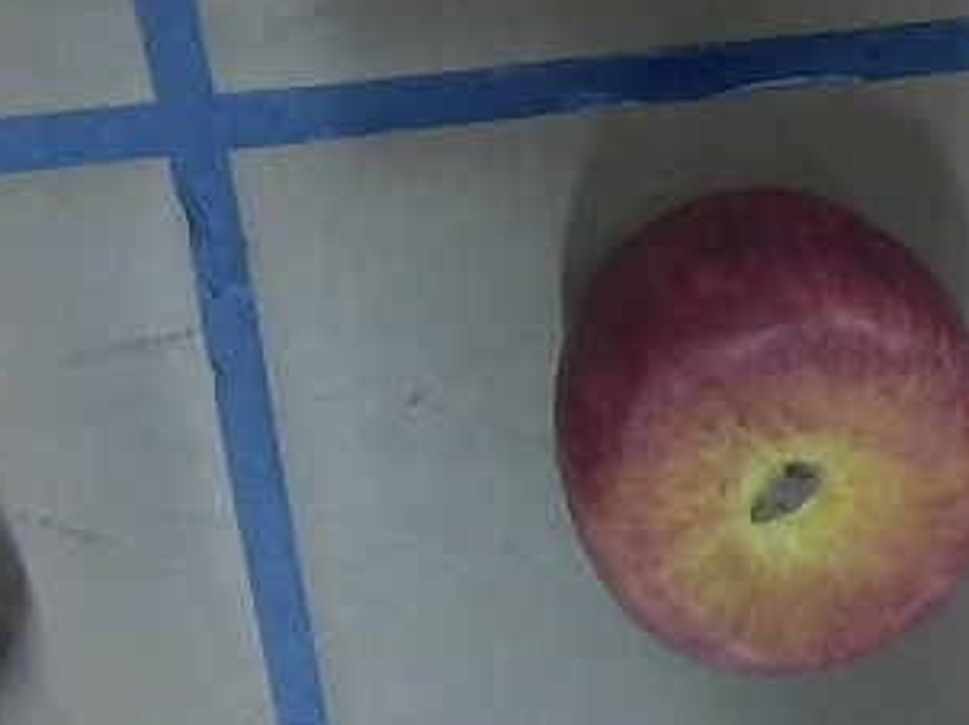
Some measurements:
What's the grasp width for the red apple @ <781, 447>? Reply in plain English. Around 6.8 cm, I'd say.
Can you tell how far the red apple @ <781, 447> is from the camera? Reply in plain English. That's 22.5 cm.
